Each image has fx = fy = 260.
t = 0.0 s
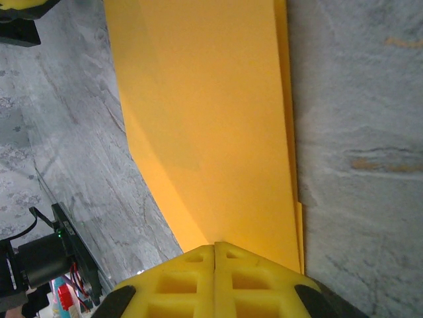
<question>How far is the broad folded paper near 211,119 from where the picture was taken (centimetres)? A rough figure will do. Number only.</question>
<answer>8</answer>
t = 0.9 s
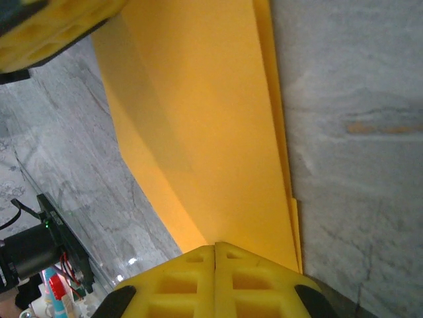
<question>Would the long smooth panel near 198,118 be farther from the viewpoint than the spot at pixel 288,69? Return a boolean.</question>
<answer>True</answer>
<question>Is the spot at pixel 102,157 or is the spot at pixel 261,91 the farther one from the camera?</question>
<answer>spot at pixel 102,157</answer>
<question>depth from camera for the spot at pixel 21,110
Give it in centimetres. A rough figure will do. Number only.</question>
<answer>33</answer>
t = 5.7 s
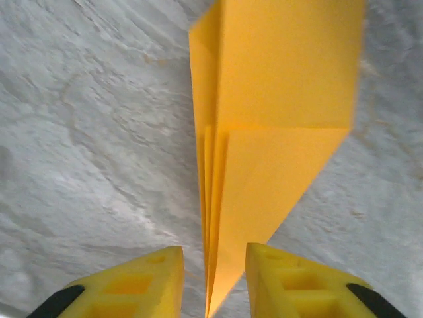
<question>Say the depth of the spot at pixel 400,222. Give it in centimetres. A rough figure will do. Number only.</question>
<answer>17</answer>
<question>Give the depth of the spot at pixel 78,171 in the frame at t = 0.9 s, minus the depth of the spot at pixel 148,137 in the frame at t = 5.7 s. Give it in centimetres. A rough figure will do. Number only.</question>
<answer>6</answer>
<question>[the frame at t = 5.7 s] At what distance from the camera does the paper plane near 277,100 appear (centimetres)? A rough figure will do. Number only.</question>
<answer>15</answer>
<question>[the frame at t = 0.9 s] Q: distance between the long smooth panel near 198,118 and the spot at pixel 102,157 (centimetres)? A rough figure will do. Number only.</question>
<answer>10</answer>
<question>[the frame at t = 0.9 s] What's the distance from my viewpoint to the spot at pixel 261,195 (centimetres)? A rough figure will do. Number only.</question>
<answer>7</answer>
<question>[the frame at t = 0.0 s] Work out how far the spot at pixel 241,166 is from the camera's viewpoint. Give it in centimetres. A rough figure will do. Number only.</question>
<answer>8</answer>
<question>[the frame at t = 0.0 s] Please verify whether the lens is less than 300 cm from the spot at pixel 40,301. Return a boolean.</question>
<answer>True</answer>
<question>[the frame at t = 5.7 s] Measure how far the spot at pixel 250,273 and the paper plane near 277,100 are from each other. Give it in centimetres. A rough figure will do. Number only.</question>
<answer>10</answer>
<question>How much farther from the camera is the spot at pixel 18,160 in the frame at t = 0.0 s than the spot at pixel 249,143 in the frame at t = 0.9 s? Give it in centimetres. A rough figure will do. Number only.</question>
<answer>50</answer>
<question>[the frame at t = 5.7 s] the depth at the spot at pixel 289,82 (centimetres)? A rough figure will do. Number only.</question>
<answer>15</answer>
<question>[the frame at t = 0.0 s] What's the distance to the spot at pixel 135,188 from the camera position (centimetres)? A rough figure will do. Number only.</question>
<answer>15</answer>
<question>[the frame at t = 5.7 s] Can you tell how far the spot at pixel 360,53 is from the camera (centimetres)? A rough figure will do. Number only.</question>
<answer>15</answer>
